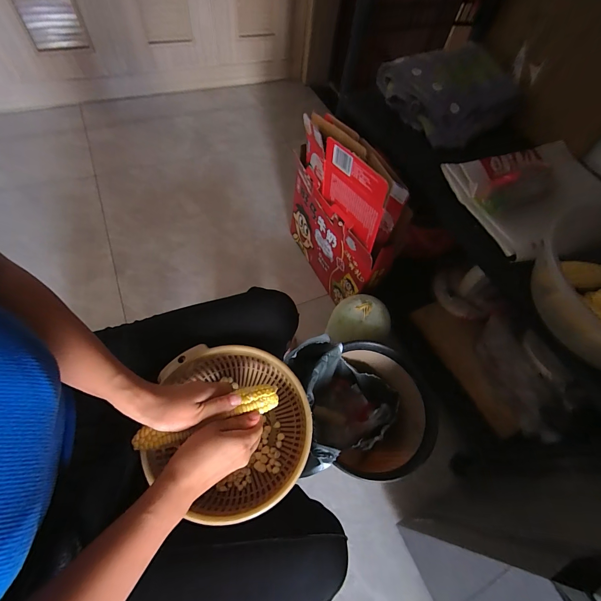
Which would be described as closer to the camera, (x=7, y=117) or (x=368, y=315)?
(x=368, y=315)

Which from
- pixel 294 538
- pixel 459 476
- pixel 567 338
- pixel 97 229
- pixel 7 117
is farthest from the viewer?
pixel 7 117

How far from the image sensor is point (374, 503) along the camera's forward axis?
732 mm

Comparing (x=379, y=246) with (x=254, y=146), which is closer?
(x=379, y=246)

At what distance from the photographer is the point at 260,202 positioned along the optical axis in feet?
4.160

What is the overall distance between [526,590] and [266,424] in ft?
2.240

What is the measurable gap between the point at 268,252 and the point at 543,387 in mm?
856

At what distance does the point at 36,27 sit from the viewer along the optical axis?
44.43 inches

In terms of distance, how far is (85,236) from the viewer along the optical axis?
3.353ft

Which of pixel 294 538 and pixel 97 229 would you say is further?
pixel 97 229

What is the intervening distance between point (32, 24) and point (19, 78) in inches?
8.29

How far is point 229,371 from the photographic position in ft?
1.580

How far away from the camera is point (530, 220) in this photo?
57.3 centimetres

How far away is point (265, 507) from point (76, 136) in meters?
1.650

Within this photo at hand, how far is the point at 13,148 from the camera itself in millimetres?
1240

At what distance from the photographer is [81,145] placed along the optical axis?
130.3 centimetres

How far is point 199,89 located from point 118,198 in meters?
0.819

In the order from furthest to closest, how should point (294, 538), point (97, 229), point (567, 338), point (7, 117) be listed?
point (7, 117) > point (97, 229) > point (567, 338) > point (294, 538)

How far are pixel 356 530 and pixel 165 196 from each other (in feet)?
4.169

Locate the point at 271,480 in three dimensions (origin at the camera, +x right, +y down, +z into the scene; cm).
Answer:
(-4.1, 25.1, 42.4)

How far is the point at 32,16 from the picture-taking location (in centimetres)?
110.1

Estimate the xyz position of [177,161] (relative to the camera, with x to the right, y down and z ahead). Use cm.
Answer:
(-52.9, -60.0, 131.2)

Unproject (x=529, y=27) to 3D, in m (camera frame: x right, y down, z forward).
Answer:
(0.617, -0.735, 0.819)
